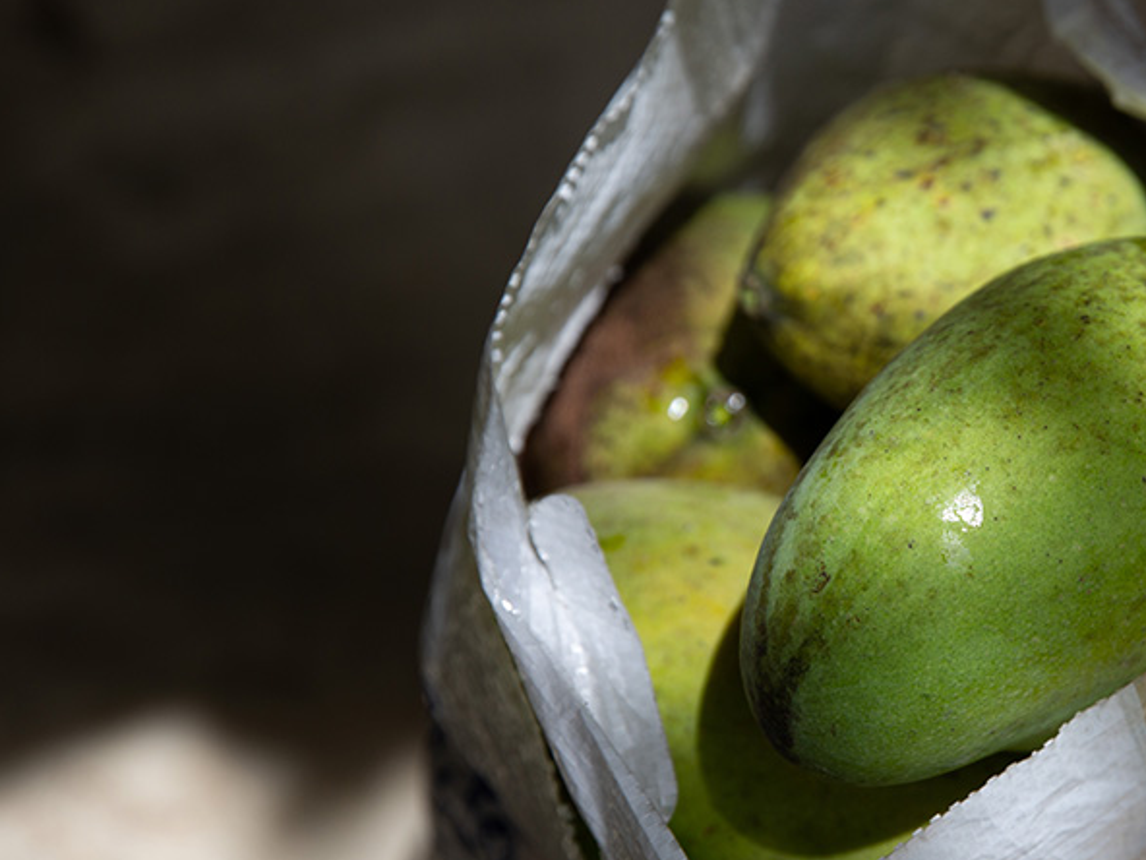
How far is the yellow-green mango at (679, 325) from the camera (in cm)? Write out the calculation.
Edge pixels: (732, 191), (732, 485)
Actual span ≈ 5.6 cm
Span in pixels = 485 - 191 = 294 px
Focal length ≈ 3670 px
Distance = focal length × actual span / span in pixels = 3670 × 5.6 / 294 = 69.9 cm
